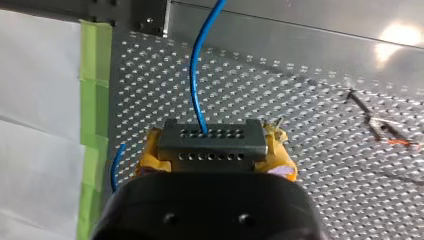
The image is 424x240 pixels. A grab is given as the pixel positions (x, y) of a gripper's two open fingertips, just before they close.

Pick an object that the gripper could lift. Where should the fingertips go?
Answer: [[351, 110], [369, 94]]

